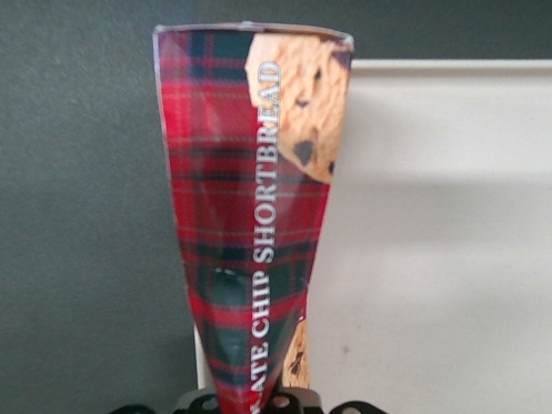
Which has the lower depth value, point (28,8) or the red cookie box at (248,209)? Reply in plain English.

That's the red cookie box at (248,209).

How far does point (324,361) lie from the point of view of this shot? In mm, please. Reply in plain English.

Point (324,361) sits about 206mm away.

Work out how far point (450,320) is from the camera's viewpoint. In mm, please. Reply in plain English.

Roughly 207mm.

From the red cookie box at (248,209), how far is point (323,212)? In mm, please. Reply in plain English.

Around 18mm, point to point.

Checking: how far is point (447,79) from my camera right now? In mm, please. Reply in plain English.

About 193mm.

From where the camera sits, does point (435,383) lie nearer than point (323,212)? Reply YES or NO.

NO.

